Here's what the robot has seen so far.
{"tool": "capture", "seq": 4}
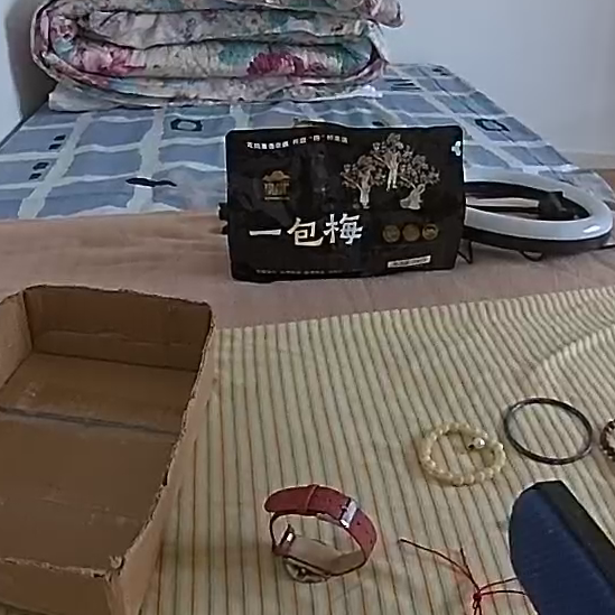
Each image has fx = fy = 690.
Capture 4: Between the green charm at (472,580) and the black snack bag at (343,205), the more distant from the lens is the black snack bag.
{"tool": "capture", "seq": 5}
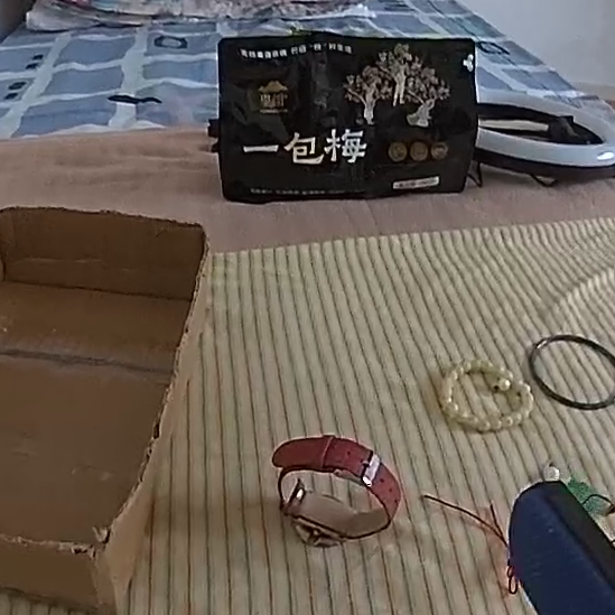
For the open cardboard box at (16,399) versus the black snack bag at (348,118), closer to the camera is the open cardboard box.
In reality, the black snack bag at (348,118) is 5.9 inches wide.
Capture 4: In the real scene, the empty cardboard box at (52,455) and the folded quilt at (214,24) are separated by 42.3 inches, point to point.
